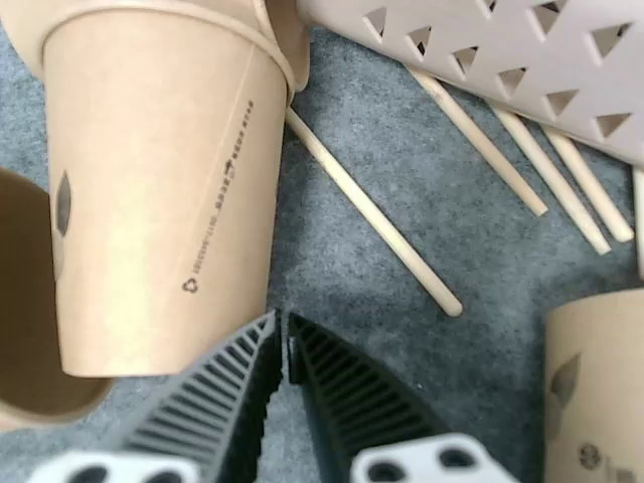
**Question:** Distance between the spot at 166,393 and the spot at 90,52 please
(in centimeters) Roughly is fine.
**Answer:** 8 centimeters.

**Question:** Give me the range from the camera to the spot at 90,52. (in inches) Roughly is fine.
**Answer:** 4 inches.

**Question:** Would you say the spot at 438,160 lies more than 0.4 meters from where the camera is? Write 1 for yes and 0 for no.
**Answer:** 0

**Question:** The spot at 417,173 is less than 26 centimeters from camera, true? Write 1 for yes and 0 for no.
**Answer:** 1

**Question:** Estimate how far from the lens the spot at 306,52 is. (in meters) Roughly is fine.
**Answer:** 0.18 meters.

